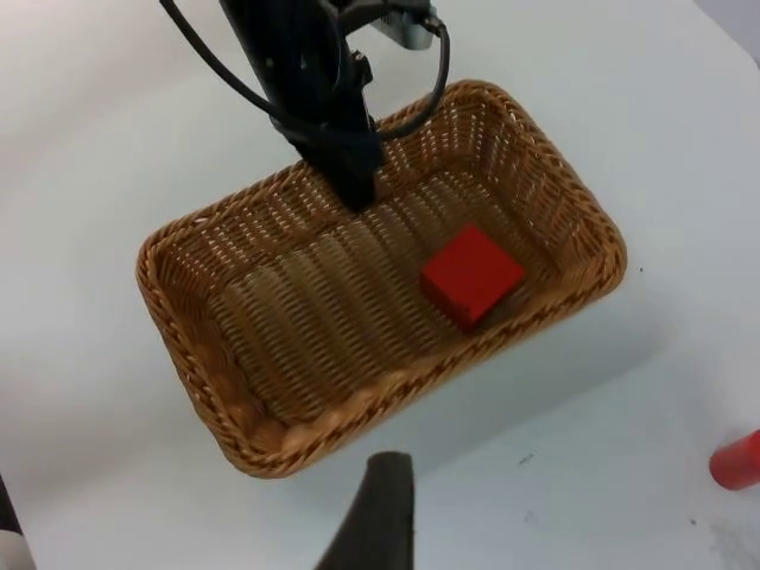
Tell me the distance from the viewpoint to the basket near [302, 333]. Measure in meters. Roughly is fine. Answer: about 0.52 m
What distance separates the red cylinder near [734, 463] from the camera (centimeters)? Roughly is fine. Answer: about 46 cm
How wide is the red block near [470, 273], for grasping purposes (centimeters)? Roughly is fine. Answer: about 6 cm
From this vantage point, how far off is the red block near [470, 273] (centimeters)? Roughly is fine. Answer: about 48 cm
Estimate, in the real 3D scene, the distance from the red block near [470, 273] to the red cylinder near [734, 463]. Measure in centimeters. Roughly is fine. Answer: about 21 cm
